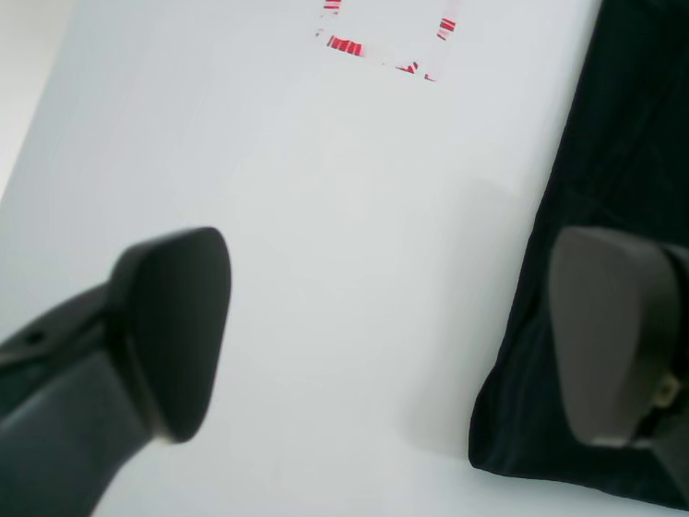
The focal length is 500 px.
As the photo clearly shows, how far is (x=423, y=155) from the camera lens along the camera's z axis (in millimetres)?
313

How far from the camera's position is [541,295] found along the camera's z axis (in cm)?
28.9

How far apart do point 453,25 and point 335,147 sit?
0.114 m

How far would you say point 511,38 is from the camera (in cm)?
32.7

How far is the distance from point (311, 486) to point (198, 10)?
297 millimetres

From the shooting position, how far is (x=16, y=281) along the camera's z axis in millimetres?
304

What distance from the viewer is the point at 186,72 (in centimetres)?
32.8

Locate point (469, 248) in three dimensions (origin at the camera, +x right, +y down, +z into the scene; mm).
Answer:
(76, -6, 299)

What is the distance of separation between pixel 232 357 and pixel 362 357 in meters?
0.074

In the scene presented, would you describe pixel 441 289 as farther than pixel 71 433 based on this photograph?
Yes

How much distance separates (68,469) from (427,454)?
23.5cm

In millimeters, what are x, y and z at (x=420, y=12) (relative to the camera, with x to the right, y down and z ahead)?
(51, -160, 333)

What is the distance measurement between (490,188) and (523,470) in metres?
0.167

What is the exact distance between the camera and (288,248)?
30.3 centimetres

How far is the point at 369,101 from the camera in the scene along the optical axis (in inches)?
12.65

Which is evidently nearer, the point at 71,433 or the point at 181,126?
the point at 71,433

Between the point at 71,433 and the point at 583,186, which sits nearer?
the point at 71,433

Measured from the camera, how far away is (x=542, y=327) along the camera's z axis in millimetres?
281

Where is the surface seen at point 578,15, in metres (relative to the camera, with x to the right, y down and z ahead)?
(0.157, -0.163, 0.329)

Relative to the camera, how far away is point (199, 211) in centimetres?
31.0

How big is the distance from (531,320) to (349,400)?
0.117 meters
